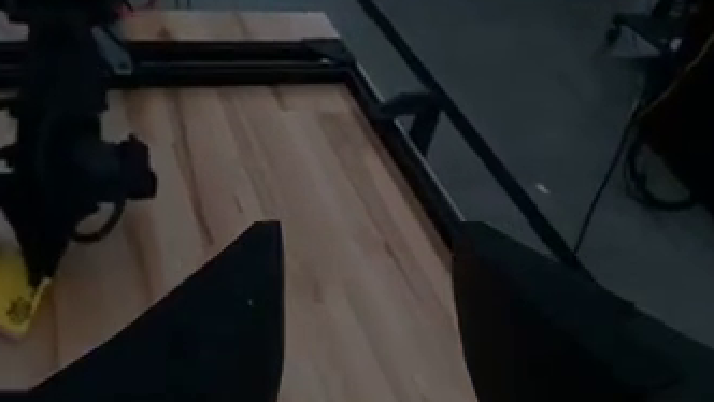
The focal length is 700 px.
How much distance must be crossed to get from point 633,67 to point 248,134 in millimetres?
2829

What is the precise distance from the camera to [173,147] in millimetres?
745

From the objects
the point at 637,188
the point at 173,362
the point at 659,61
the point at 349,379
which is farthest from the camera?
the point at 659,61

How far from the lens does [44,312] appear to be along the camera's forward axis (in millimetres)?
560

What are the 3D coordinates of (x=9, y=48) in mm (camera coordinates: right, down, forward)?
(-402, -175, 770)

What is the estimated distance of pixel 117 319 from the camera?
575 mm

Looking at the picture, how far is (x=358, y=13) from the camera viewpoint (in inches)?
116.78

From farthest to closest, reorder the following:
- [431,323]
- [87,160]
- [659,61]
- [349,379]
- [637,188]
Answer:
[659,61], [637,188], [431,323], [349,379], [87,160]

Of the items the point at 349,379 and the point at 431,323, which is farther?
the point at 431,323

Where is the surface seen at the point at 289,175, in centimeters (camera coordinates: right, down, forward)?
(-7.5, -2.9, 76.3)

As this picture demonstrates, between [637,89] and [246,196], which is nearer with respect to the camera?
[246,196]

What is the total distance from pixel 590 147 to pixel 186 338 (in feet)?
8.84

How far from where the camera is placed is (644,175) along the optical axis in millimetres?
2527

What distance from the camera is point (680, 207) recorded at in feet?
7.94

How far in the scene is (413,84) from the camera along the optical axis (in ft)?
8.73

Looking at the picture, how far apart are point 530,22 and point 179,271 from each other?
300.0 centimetres

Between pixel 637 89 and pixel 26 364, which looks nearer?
pixel 26 364

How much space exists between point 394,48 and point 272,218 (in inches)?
87.29

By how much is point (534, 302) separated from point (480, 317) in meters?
0.02

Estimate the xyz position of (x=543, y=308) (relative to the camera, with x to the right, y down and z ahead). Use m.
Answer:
(0.020, 0.011, 0.078)

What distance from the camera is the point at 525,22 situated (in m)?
3.31

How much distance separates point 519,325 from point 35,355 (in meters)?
0.53

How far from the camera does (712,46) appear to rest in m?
2.42
